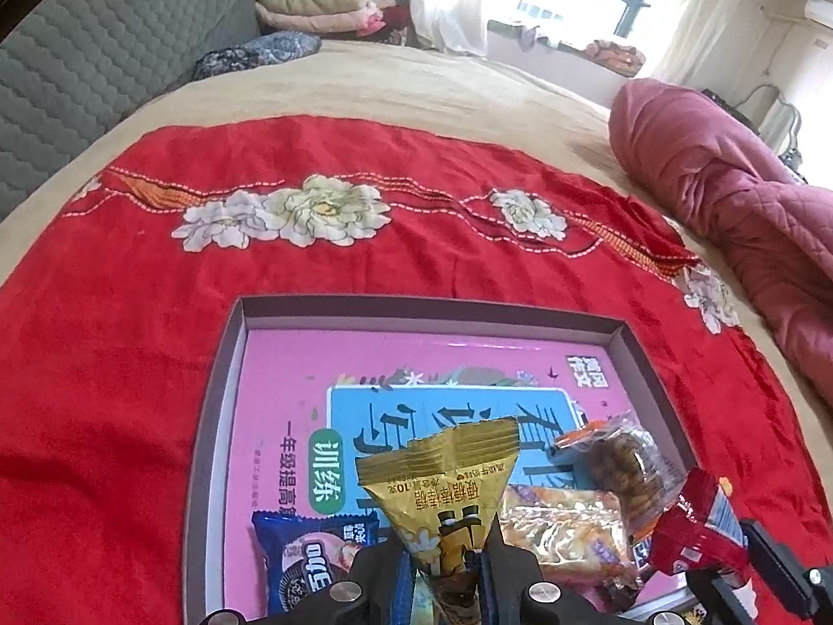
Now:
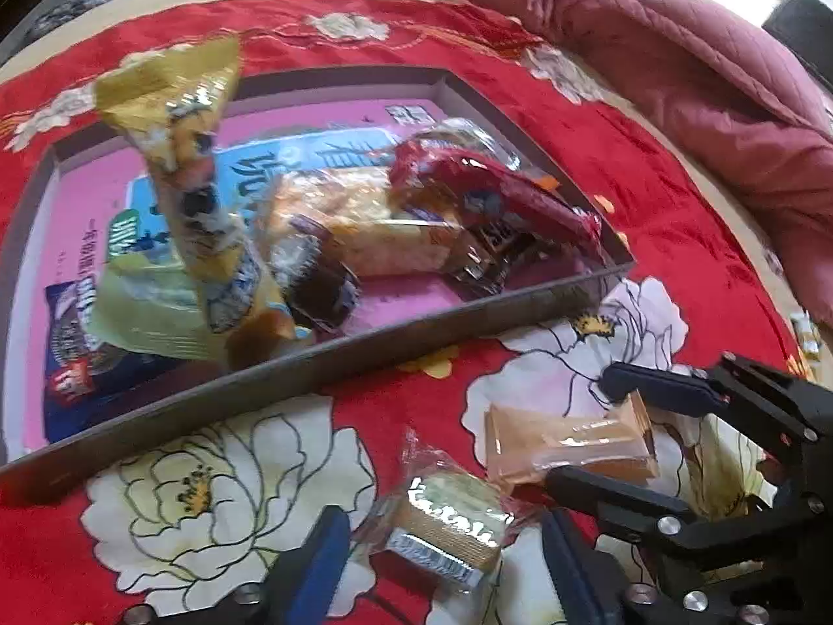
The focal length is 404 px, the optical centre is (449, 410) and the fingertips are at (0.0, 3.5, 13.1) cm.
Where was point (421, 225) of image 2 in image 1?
[603, 563]
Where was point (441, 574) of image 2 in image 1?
out of view
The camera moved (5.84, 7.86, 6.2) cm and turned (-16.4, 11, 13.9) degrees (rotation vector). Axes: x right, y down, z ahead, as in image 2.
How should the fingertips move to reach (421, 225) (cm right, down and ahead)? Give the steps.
In image 1: (603, 563)
Lens distortion: too large to triangulate
Depth ≈ 14.6 cm
Right of the camera ≈ -1.1 cm
Down from the camera ≈ -7.2 cm
Offset = (right, down, depth) - fingertips = (-1.1, -7.2, 14.6) - (0.0, 3.5, 13.1) = (-1.1, -10.7, 1.5) cm
Between the fingers? no
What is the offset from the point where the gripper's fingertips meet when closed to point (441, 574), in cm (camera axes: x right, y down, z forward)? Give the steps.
In image 1: out of view, so can't triangulate
Depth ≈ 11.8 cm
Right of the camera ≈ -0.3 cm
Down from the camera ≈ 5.1 cm
Offset = (right, down, depth) - fingertips = (-0.3, 5.1, 11.8) - (0.0, 3.5, 13.1) = (-0.3, 1.6, -1.3) cm
Between the fingers? maybe
